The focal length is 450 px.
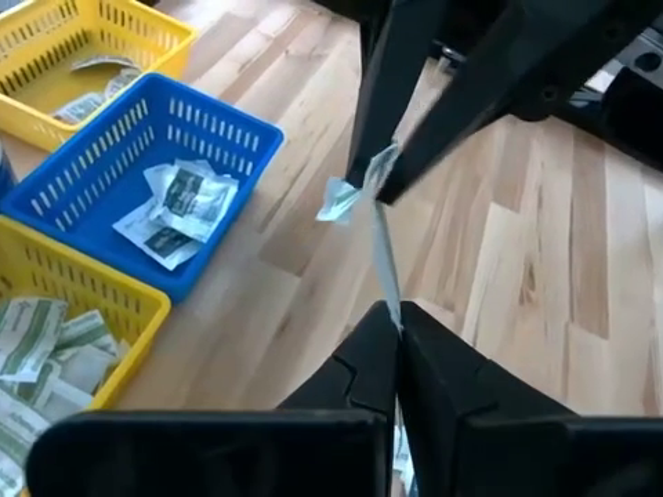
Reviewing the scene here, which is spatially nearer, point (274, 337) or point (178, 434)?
point (178, 434)

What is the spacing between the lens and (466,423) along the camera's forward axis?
5.7 centimetres

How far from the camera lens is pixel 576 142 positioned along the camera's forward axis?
0.535 m

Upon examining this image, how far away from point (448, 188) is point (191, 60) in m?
0.284

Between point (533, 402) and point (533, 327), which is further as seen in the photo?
point (533, 327)

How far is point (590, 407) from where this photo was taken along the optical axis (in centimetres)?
33.4

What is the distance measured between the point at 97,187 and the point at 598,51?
31.5 cm

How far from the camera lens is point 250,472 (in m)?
0.036

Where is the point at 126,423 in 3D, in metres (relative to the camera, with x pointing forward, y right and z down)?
(0.035, -0.016, 0.013)

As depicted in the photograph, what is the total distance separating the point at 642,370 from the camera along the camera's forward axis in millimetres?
366

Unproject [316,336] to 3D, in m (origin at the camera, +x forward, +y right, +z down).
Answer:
(0.319, -0.010, 0.062)

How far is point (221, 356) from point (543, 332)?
259 millimetres

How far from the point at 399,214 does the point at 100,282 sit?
244 mm

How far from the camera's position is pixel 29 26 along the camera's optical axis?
36.0 centimetres

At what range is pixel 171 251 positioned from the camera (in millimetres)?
320

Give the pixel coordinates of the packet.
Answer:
[390, 303]

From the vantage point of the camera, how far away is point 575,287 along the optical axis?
40.1 cm

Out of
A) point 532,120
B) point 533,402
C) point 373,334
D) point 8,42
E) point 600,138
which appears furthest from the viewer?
point 600,138
